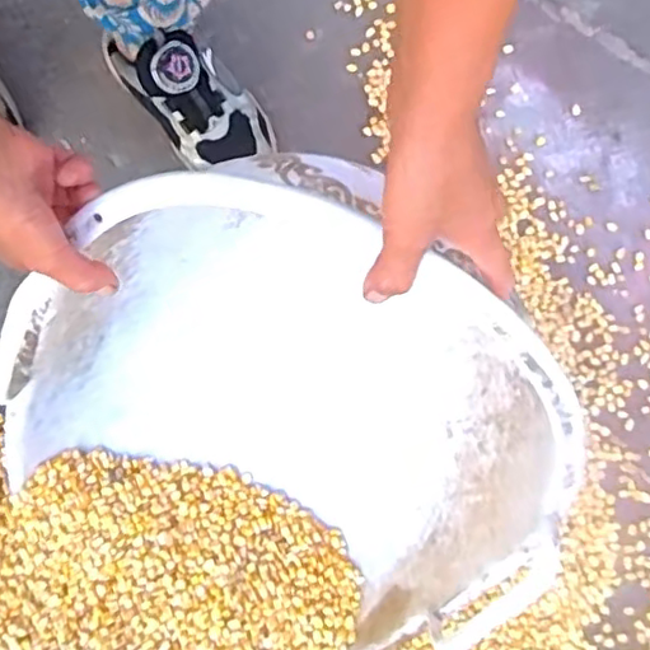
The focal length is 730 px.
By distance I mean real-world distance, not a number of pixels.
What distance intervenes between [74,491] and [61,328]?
0.163 meters

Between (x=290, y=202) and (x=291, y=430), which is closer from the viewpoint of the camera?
(x=290, y=202)

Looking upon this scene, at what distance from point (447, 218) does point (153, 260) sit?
0.293 m

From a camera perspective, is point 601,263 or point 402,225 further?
point 601,263

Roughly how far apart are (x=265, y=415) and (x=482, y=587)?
0.239m

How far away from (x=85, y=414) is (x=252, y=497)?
0.166 metres

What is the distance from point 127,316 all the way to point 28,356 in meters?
0.107

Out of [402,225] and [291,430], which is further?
[291,430]

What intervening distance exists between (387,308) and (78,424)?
29.2 centimetres

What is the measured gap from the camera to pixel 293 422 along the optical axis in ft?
2.167

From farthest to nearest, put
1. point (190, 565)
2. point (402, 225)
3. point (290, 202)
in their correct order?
point (190, 565) → point (290, 202) → point (402, 225)

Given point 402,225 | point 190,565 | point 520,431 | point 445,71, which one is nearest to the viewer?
point 445,71

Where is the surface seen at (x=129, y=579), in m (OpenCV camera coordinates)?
(-0.166, 0.216, 0.611)

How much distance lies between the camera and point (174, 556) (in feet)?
2.024

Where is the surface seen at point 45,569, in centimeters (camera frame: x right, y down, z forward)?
(-24.2, 21.1, 62.1)

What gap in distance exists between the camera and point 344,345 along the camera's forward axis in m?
0.648

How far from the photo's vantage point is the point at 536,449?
51.8 cm

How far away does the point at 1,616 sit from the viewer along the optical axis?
2.001 feet

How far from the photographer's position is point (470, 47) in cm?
30.7

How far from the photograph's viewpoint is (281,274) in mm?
646

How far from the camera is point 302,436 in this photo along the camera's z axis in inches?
25.93

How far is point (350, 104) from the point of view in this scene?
2.571 ft

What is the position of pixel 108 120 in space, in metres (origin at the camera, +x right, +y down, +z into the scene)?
(-0.233, -0.221, 0.782)
